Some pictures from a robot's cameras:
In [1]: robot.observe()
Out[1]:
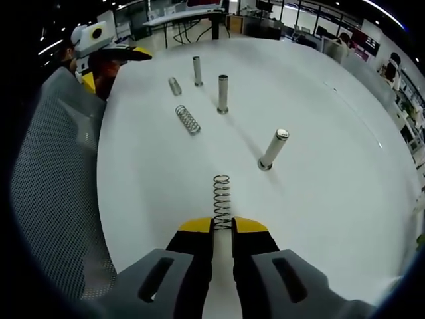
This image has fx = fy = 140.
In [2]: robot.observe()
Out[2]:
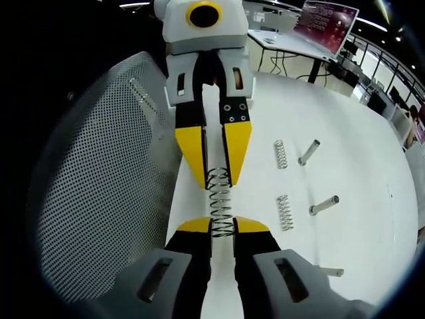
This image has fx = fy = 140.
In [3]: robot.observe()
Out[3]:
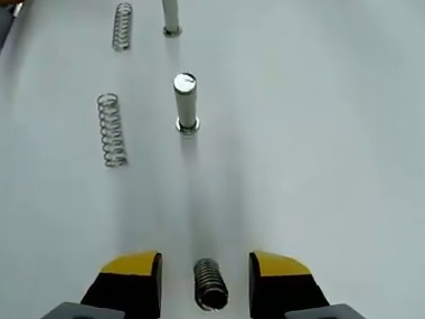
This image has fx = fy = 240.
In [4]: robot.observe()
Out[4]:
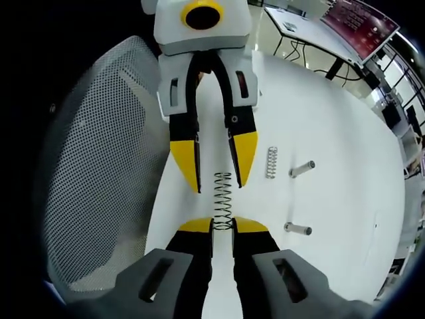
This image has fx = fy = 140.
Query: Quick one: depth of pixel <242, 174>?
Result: Pixel <242, 174> sits about 0.117 m away.
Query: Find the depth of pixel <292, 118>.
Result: It's about 0.256 m away.
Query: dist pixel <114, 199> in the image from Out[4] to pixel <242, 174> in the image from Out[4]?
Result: 0.186 m or so.
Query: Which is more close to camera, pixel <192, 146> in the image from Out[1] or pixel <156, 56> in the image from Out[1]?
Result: Pixel <192, 146> in the image from Out[1] is the nearer one.
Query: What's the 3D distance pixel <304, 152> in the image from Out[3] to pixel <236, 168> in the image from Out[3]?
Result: Around 0.055 m.
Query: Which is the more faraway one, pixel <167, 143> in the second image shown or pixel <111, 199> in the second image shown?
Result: Pixel <167, 143> in the second image shown, it's more distant.
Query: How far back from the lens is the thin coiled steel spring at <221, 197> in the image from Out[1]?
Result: Estimated at 0.140 m.
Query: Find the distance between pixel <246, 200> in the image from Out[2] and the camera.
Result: Maybe 0.190 m.
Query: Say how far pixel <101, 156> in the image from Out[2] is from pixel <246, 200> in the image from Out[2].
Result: I'd say 0.200 m.
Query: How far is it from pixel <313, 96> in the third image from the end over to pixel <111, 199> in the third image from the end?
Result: About 0.577 m apart.
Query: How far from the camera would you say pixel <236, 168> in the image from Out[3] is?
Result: Looks like 0.163 m.
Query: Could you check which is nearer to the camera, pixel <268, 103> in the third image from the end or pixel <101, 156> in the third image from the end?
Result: Pixel <101, 156> in the third image from the end, I think.
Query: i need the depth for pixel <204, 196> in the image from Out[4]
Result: Looks like 0.202 m.
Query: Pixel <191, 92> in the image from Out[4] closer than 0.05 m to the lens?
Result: no
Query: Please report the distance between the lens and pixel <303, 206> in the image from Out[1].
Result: The camera is 0.131 m from pixel <303, 206> in the image from Out[1].
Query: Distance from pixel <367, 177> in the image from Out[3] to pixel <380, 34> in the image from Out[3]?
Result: Estimated: 0.205 m.
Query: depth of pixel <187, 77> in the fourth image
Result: Estimated at 0.105 m.
